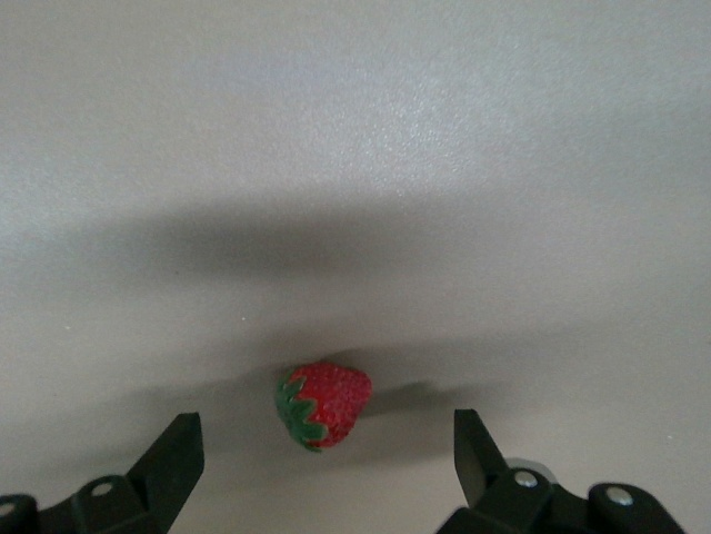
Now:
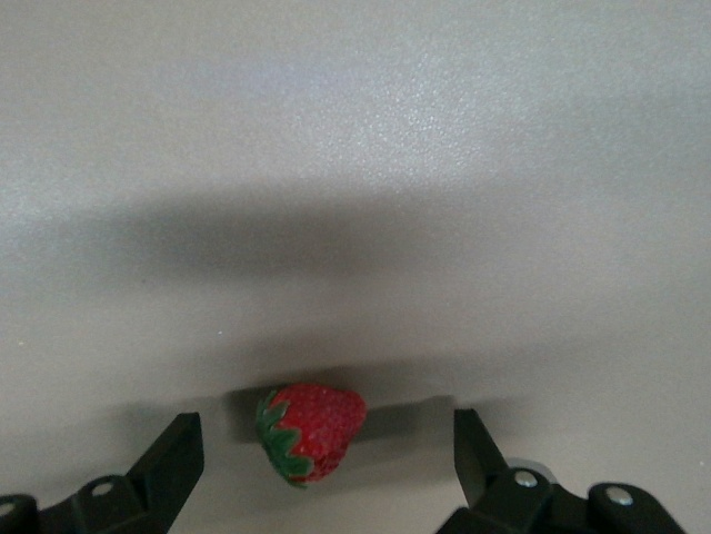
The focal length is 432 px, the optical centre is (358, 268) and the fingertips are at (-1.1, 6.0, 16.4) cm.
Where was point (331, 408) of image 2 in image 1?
[342, 383]
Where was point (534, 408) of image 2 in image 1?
[522, 387]
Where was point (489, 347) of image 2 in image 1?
[481, 332]
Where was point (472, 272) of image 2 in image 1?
[466, 265]
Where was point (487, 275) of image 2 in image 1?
[479, 268]
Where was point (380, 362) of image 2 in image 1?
[384, 345]
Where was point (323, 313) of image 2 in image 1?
[334, 301]
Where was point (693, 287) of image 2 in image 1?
[660, 280]
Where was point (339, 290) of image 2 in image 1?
[348, 282]
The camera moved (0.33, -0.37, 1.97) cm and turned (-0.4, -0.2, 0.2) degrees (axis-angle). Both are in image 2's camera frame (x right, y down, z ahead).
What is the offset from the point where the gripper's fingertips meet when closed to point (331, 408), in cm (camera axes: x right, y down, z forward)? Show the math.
Match in image 1: (342, 383)
Lens distortion: small
Without the rotation = (342, 383) rotated by (0.4, 0.2, -0.2) degrees = (344, 380)
Shift in y = 380 - 408 = -28 px
Pixels from centre = 380 - 268 = 112 px
Depth = (focal length * move down - pixels from centre * move ahead) / shift = (432 * (-0.37) - 112 * 1.97) / (-28) = (-159.84 - 220.64) / (-28) = -380.48 / (-28) = 13.6 cm
Right of the camera = (x - centre x) * depth / focal length = (331 - 358) * 13.6 / 432 = -0.8 cm
Down from the camera = (y - centre y) * depth / focal length = (408 - 268) * 13.6 / 432 = 4.4 cm
From the fingertips = (right, down, depth) - fingertips = (-0.8, 4.4, 13.6) - (-1.1, 6.0, 16.4) = (0.3, -1.6, -2.8) cm
Between the fingers? no
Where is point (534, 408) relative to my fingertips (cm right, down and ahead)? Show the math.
Match in image 1: (522, 387)
Lens distortion: small
Without the rotation = (522, 387) rotated by (0.4, 0.2, -0.2) degrees = (524, 383)
Shift in y = 383 - 408 = -25 px
Pixels from centre = 383 - 268 = 115 px
Depth = (focal length * move down - pixels from centre * move ahead) / shift = (432 * (-0.37) - 115 * 1.97) / (-25) = (-159.84 - 226.55) / (-25) = -386.39 / (-25) = 15.5 cm
Right of the camera = (x - centre x) * depth / focal length = (534 - 358) * 15.5 / 432 = 6.3 cm
Down from the camera = (y - centre y) * depth / focal length = (408 - 268) * 15.5 / 432 = 5.0 cm
From the fingertips = (right, down, depth) - fingertips = (6.3, 5.0, 15.5) - (-1.1, 6.0, 16.4) = (7.4, -1.0, -0.9) cm
Between the fingers? no
